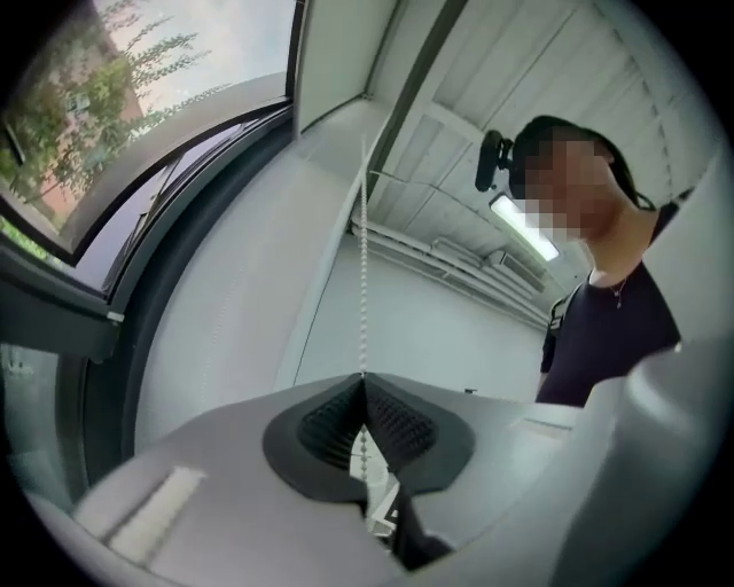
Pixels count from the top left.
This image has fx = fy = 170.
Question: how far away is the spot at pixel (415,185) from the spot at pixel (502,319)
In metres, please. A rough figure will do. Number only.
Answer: 2.9

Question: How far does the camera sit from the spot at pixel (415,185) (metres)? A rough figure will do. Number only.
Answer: 1.6

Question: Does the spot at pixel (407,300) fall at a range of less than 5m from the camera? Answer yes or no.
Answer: yes

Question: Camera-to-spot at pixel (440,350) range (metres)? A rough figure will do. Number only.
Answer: 2.1

